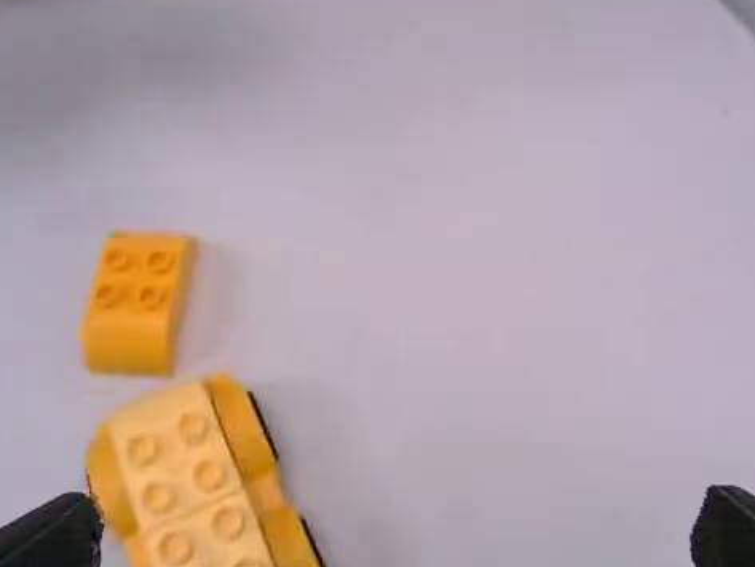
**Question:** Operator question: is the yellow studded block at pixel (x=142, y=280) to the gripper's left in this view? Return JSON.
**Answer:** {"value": true}

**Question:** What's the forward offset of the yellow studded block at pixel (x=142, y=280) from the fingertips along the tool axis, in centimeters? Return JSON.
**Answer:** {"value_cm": 15.2}

